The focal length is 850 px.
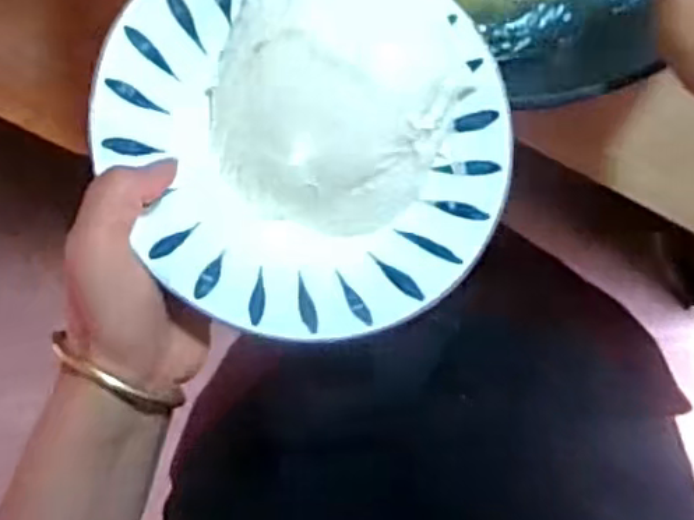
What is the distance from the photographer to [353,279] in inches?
16.32

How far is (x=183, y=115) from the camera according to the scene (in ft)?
1.372

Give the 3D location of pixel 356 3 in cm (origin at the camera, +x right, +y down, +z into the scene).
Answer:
(0.5, -12.3, 40.0)

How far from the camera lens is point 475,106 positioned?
0.423 meters

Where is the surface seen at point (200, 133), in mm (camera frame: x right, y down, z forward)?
(-72, -64, 424)

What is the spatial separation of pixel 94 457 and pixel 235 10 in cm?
21.4

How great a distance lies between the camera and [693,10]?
372 mm

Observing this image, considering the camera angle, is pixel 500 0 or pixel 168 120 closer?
pixel 168 120

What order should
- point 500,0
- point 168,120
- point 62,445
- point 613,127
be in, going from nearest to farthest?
point 62,445 → point 168,120 → point 500,0 → point 613,127

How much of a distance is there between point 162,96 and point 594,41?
280 millimetres

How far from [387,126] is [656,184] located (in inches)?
14.44

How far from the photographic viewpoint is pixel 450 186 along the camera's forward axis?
42.8 centimetres

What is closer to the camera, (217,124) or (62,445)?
(62,445)

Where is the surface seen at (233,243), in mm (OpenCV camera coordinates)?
(-54, -9, 417)

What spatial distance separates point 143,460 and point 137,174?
5.03 inches

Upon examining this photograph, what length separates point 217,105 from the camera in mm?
425

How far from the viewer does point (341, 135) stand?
1.333 ft

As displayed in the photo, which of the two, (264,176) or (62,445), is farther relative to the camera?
(264,176)

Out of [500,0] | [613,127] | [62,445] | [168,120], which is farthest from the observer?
[613,127]

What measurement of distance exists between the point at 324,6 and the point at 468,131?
0.095 meters

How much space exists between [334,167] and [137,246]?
0.337 ft

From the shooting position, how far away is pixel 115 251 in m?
0.355

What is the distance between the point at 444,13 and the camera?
0.414 m
